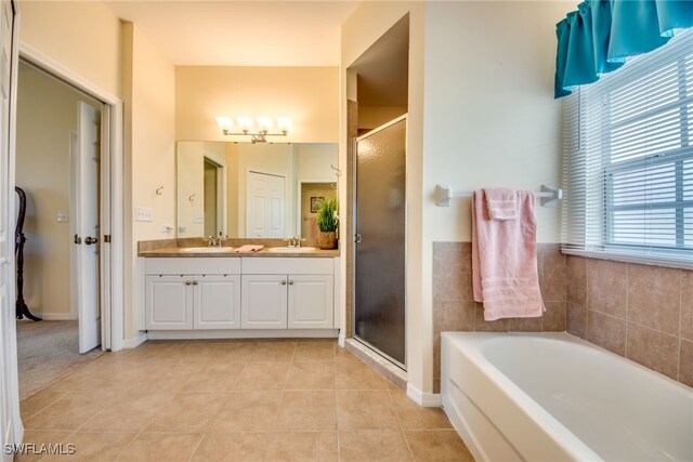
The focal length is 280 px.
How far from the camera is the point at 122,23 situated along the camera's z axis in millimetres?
2365

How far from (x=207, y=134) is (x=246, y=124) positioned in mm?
450

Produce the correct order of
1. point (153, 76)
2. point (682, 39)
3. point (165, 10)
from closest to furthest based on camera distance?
point (682, 39) → point (165, 10) → point (153, 76)

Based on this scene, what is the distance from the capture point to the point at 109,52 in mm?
2256

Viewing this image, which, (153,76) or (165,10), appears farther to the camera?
(153,76)

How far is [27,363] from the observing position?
2088 mm

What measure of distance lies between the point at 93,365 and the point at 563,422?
10.1 feet

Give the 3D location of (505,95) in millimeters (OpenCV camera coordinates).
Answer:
(966, -824, 1688)

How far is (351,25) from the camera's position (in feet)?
7.45

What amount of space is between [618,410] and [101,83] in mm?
3852

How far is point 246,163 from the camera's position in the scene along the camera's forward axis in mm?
3018

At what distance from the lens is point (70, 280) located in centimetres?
304

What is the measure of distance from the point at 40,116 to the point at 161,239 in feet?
6.61

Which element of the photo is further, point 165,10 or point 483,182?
point 165,10

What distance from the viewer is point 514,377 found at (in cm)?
155

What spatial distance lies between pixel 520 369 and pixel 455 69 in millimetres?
1779

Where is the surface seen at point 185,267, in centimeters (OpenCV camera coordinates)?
(-145, 33, 250)

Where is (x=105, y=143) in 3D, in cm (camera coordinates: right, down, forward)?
(-199, -72, 229)

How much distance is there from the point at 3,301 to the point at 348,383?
5.92ft

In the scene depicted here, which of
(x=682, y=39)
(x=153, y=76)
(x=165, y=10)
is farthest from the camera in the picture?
(x=153, y=76)

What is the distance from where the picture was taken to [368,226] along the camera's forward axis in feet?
7.32

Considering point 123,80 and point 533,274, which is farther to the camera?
point 123,80

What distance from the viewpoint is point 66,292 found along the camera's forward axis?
304cm
